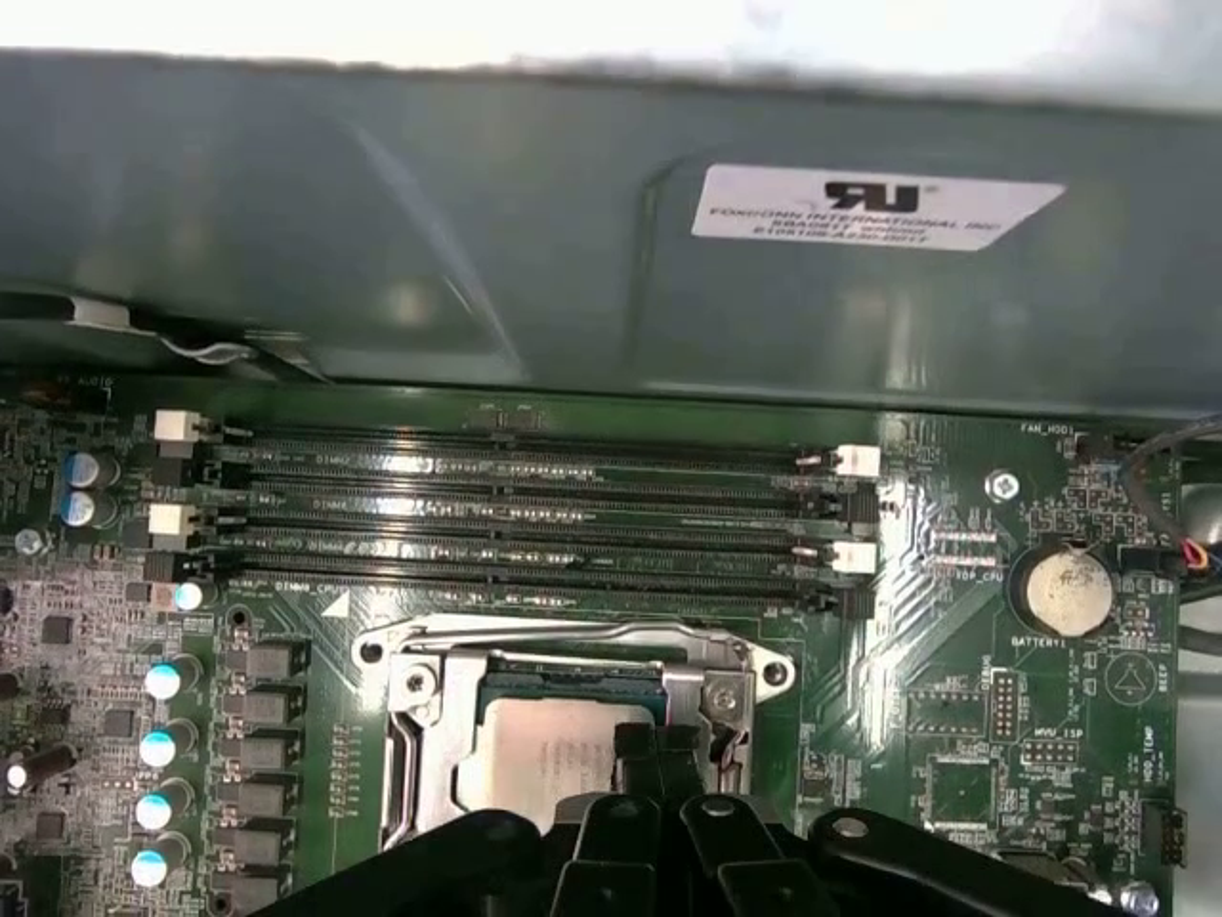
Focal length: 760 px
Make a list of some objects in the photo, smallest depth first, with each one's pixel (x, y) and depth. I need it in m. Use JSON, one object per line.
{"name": "silver screw", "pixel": [850, 828], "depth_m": 0.108}
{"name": "silver screw", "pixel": [716, 807], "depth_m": 0.116}
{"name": "cylindrical capacitor", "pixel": [33, 776], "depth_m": 0.165}
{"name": "cylindrical capacitor", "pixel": [151, 866], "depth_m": 0.166}
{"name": "cylindrical capacitor", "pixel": [155, 810], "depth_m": 0.166}
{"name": "cylindrical capacitor", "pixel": [161, 747], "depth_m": 0.167}
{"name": "cylindrical capacitor", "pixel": [165, 681], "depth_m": 0.167}
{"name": "cylindrical capacitor", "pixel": [191, 595], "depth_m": 0.168}
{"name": "cylindrical capacitor", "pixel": [79, 509], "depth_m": 0.169}
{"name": "cylindrical capacitor", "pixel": [83, 469], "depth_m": 0.169}
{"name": "silver screw", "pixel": [724, 700], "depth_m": 0.171}
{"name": "silver screw", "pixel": [421, 681], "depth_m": 0.172}
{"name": "green computer motherboard", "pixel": [976, 623], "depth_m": 0.177}
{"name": "silver screw", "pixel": [1001, 486], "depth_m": 0.178}

